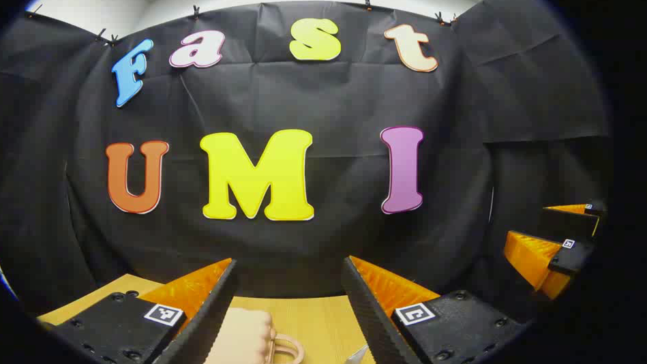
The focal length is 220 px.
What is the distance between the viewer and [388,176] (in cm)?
57.7

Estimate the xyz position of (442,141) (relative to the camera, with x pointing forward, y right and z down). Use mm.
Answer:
(599, 379, -136)

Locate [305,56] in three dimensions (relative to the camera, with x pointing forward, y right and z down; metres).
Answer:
(0.543, -0.042, -0.422)

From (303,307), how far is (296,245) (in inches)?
8.55

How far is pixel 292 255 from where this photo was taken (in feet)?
1.856

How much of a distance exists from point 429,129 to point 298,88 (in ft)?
1.369

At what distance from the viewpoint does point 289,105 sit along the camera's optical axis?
546 mm

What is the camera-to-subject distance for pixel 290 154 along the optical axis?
55.0 cm

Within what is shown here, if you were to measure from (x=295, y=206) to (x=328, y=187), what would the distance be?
0.337 feet

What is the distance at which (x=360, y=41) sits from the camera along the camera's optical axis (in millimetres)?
560

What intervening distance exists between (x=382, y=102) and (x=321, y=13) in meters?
0.443

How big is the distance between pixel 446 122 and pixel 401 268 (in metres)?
0.550

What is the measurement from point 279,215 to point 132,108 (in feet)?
2.157

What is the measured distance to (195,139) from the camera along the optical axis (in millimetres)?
524

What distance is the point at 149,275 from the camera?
517mm

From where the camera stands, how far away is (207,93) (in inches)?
20.31

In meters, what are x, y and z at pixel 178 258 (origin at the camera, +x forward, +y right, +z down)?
(0.530, -0.442, 0.286)

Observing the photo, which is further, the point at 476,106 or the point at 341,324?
the point at 476,106

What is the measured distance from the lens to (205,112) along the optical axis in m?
0.521

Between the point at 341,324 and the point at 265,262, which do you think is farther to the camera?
the point at 265,262
